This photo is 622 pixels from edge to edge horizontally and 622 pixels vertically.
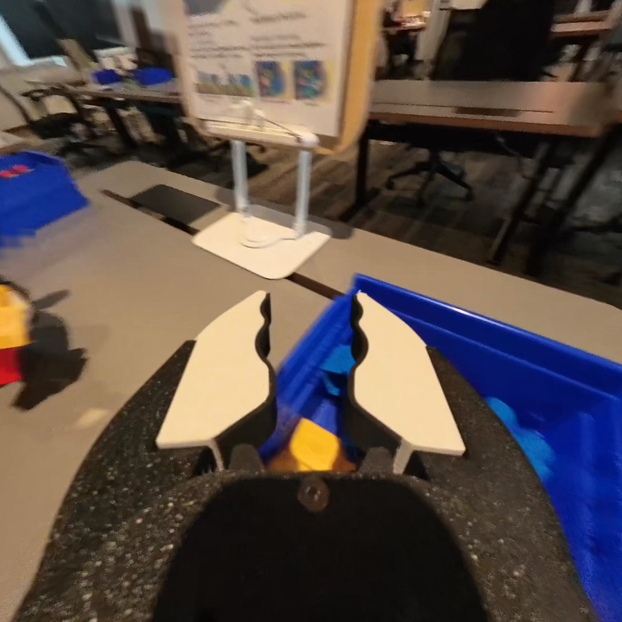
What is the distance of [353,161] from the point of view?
2.732 m

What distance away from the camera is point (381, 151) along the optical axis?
2.855 meters

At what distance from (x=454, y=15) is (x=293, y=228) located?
2.577 metres

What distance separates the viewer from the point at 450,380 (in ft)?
0.252

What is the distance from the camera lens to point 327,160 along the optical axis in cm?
281.1

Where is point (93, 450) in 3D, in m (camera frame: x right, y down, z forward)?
(-0.049, 0.031, 0.059)

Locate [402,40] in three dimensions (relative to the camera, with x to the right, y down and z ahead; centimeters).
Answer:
(144.5, -424.8, 410.6)

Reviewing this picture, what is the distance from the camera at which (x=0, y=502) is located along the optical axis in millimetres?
238

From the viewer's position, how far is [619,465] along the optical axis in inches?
6.19

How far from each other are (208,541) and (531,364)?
247mm

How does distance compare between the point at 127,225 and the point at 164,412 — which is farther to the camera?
the point at 127,225

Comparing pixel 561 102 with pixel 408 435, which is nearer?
pixel 408 435

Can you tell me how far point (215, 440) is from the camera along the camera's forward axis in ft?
0.202

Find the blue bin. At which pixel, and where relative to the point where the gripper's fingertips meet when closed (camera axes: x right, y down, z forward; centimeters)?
(471, 343), offset (13.6, 3.8, 7.7)

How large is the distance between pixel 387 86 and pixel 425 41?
486.7 cm

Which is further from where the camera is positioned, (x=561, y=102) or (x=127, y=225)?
(x=561, y=102)

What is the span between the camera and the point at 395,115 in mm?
1258

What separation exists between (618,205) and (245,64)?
2697 mm
